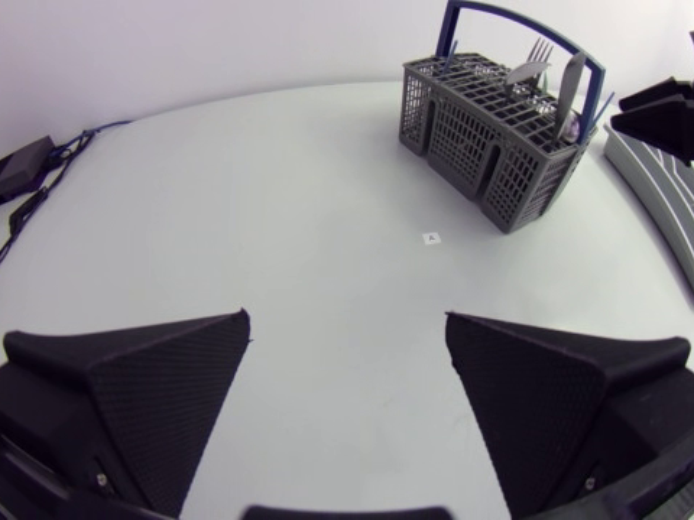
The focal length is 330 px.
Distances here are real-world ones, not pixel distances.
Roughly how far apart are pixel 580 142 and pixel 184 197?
47.0 centimetres

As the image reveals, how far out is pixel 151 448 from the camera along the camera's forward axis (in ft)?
0.170

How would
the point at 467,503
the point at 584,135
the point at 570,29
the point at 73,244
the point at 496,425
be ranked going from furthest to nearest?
the point at 570,29, the point at 73,244, the point at 584,135, the point at 467,503, the point at 496,425

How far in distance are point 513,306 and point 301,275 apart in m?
0.215

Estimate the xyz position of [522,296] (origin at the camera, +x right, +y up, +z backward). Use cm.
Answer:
(18.0, -4.1, -30.2)

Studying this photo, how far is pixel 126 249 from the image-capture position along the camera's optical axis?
0.339 metres

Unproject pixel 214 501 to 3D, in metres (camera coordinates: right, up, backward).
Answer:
(-0.107, -0.201, -0.198)

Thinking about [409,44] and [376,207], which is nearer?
[376,207]

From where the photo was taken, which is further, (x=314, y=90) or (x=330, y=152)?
(x=314, y=90)

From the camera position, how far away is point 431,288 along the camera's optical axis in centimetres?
31.2

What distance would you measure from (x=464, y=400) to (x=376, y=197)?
0.243 meters

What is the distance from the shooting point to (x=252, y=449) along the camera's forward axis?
0.747 ft

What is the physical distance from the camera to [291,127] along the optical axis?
463 millimetres

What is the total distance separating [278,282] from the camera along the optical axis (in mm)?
316

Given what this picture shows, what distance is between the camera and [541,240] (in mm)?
341

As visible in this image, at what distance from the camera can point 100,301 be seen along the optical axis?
298mm

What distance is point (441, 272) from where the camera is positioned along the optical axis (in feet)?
1.052

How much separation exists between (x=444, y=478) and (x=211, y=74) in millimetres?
664

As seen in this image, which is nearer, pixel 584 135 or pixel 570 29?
pixel 584 135

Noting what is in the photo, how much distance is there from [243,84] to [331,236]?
0.385 m

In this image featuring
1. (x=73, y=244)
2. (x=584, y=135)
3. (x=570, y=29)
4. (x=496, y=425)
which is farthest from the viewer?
(x=570, y=29)

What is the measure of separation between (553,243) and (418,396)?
9.63 inches

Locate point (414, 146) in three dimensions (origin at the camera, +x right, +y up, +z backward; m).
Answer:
(0.091, 0.152, -0.417)
